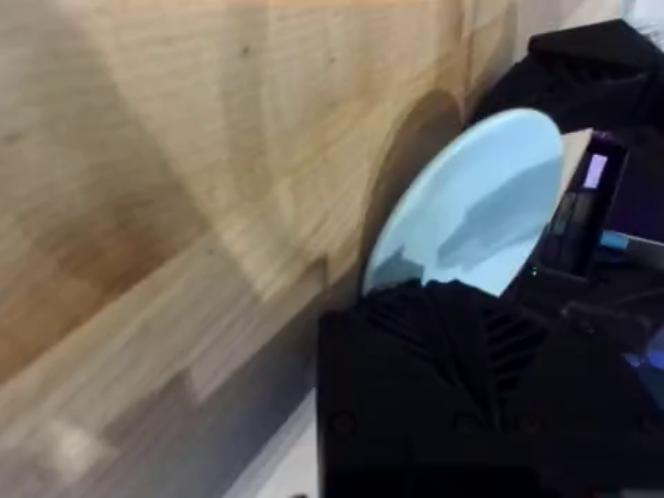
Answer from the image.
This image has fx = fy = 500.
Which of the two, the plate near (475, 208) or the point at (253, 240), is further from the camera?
plate near (475, 208)
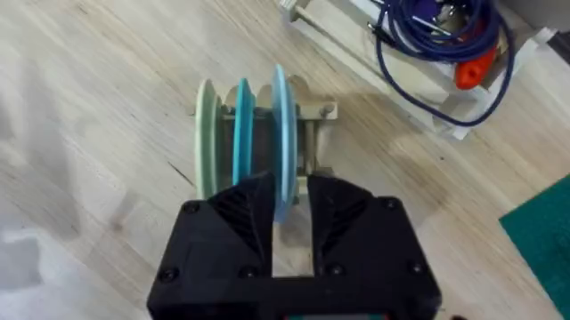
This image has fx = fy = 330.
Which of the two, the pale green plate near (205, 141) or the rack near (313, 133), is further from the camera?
rack
